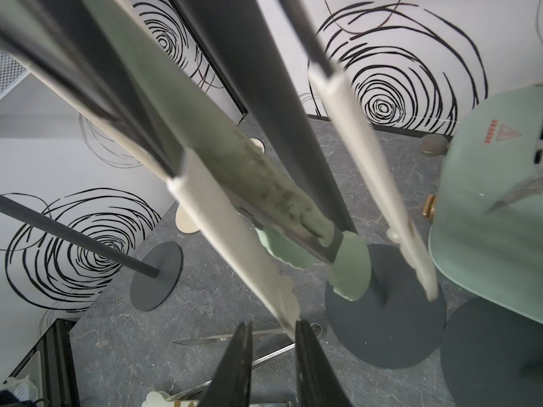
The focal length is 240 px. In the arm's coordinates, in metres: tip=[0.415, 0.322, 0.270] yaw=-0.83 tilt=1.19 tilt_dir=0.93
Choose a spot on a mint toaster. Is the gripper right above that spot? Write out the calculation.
Mint toaster: pixel (529, 206)
Where the gripper would land: (368, 381)
Error right in the picture ≈ 0.142 m
Error up in the picture ≈ 0.074 m
Picture right, in the arm's axes = (cos(yaw), sin(yaw)) = (cos(-0.83), sin(-0.83)) = (0.675, -0.738)
Picture up, in the arm's axes = (-sin(yaw), cos(yaw)) = (0.738, 0.675)
Move = error right × picture right + error up × picture up = 0.142 × (0.675, -0.738) + 0.074 × (0.738, 0.675) = (0.150, -0.055) m
New position = tip + move = (0.415, 0.322) + (0.150, -0.055) = (0.565, 0.267) m
Distance to move = √(0.150² + (-0.055)²) = 0.160 m
Lined up (within 0.02 m)? 0.160 ≥ 0.02, so no
